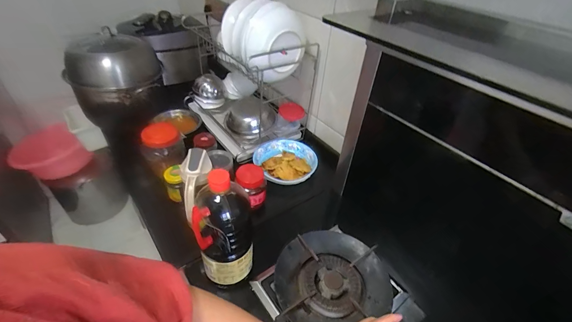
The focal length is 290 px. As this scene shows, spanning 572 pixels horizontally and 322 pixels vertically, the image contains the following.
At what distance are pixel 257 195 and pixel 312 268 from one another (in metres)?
0.22

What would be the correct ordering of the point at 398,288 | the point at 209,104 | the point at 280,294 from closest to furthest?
1. the point at 280,294
2. the point at 398,288
3. the point at 209,104

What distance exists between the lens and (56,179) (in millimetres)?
1449

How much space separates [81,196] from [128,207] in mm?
248

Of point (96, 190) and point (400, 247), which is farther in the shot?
point (96, 190)

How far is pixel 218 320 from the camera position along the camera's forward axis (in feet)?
1.26

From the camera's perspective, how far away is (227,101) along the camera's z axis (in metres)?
1.08

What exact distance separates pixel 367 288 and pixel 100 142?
3.764ft

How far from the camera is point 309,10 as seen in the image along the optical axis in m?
0.75

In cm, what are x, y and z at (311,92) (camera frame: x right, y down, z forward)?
(8.3, -22.0, 91.7)

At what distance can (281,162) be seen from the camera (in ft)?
2.85

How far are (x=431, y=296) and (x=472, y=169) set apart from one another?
329 millimetres

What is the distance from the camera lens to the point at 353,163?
2.501ft

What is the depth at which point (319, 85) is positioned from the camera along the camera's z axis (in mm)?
905

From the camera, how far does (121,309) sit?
24.7cm

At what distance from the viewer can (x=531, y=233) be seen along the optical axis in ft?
2.06

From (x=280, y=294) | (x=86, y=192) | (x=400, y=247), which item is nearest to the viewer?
(x=280, y=294)

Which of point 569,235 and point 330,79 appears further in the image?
point 330,79

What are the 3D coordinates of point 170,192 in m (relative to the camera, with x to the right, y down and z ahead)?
(-0.297, 0.081, 0.735)

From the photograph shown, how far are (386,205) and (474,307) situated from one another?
0.963 ft

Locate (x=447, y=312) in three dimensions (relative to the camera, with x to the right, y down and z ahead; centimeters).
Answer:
(38.4, 36.0, 67.7)

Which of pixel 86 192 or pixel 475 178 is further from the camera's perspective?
pixel 86 192

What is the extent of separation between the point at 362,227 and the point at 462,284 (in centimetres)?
26.4
